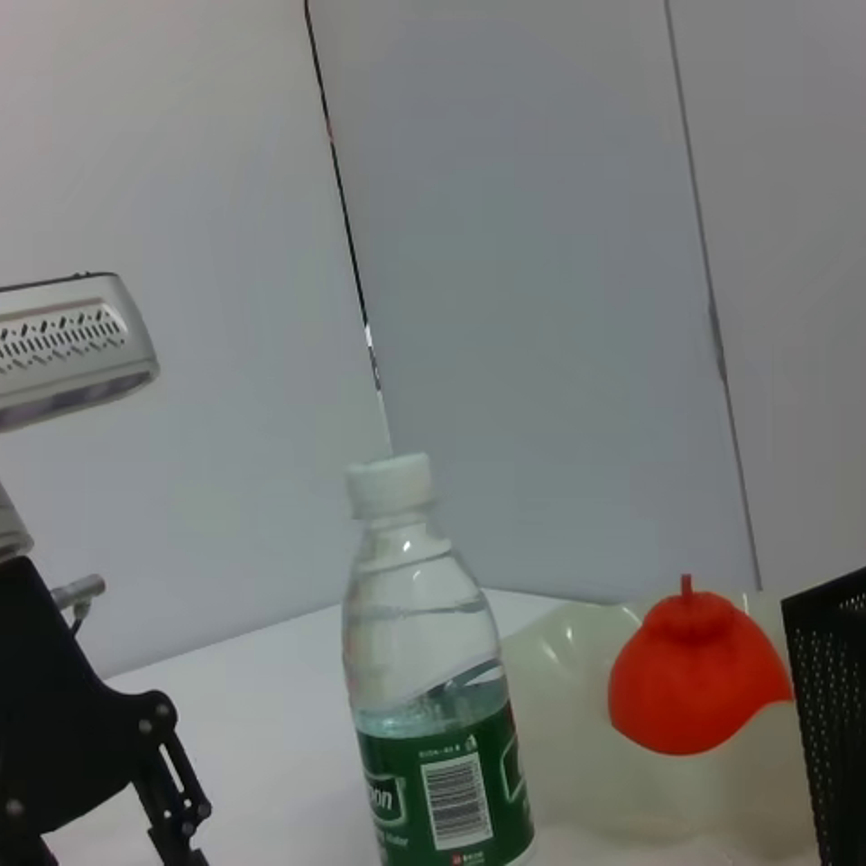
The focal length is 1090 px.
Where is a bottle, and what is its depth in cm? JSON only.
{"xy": [426, 686], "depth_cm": 38.6}
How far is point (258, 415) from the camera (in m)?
0.960
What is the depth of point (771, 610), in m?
0.573
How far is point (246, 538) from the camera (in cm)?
95.1
